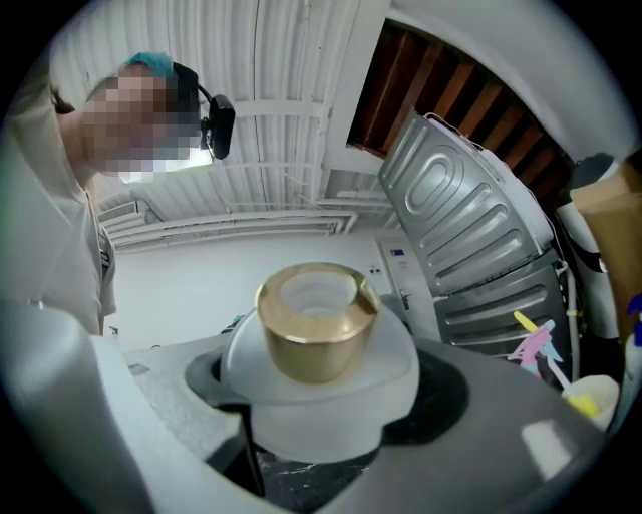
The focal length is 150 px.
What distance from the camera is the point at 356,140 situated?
1.402 m

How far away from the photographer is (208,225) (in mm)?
1787

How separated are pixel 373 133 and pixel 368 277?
6.123 ft

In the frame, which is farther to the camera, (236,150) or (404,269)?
(404,269)

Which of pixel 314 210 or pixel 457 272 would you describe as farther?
pixel 314 210

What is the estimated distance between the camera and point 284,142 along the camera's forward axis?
1.389 metres

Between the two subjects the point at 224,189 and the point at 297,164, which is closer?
the point at 297,164

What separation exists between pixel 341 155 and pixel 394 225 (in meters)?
1.885

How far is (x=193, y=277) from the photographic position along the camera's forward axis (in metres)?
1.741

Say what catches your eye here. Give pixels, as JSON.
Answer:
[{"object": "bottle", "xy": [320, 402]}]

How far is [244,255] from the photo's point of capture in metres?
2.040

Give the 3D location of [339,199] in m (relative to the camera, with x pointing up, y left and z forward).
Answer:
(0.773, -0.238, 1.957)

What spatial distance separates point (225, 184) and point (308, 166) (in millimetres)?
1121

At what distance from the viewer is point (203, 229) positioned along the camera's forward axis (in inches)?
69.58

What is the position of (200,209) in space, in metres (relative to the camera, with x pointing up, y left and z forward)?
(0.715, 1.836, 1.871)

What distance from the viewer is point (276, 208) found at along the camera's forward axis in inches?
86.61

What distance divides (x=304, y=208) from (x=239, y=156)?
3.789ft

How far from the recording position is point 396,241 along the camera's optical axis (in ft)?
8.744
